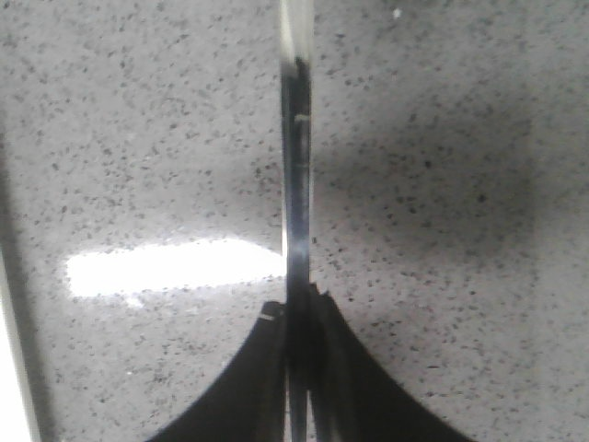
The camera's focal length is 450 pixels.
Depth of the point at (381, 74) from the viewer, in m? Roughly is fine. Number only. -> 0.19
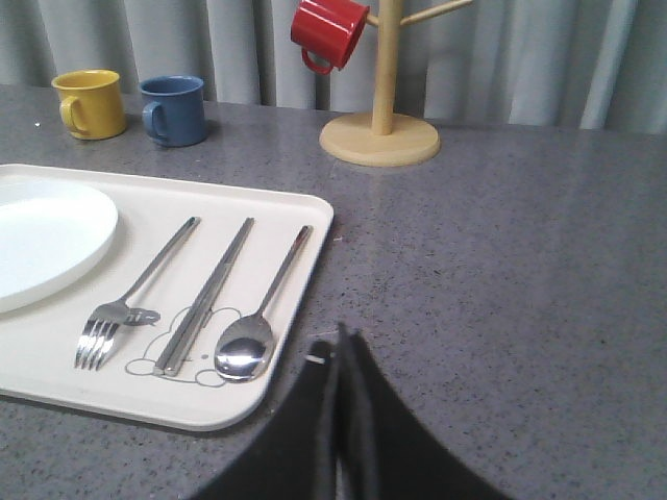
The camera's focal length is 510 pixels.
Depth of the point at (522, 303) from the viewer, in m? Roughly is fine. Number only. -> 0.39
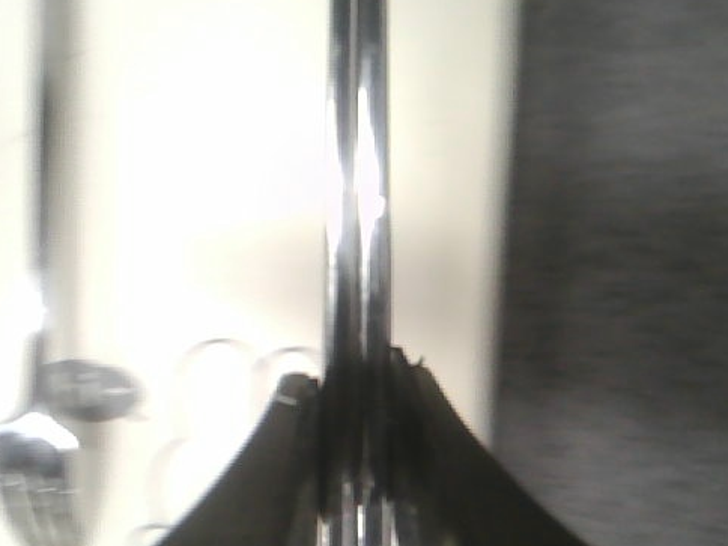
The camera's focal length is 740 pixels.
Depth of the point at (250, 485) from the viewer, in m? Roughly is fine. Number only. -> 0.08
